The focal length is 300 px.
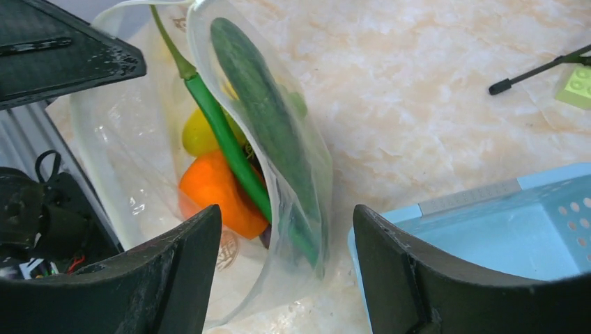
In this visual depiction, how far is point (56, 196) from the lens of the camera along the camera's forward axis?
0.420 metres

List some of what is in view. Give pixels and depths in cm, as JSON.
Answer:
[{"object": "green cucumber", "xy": [264, 115], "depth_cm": 19.0}]

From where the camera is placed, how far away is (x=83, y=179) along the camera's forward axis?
429mm

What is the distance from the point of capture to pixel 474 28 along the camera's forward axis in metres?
0.393

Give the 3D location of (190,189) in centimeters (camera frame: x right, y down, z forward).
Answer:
(-7.6, 1.5, 21.9)

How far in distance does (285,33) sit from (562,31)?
14.01 inches

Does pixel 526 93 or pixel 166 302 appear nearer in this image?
pixel 166 302

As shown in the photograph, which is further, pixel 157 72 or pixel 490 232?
pixel 490 232

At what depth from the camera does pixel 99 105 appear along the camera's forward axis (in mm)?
184

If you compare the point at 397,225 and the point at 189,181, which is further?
the point at 397,225

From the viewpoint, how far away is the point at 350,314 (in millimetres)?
306

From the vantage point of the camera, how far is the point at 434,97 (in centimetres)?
37.0

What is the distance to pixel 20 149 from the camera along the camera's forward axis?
472 millimetres

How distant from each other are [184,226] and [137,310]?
46mm

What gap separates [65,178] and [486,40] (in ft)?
1.992

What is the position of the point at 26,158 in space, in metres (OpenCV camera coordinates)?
(-0.419, -0.017, 0.464)

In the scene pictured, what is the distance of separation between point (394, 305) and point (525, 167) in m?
0.322

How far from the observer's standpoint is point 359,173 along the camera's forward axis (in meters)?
0.355
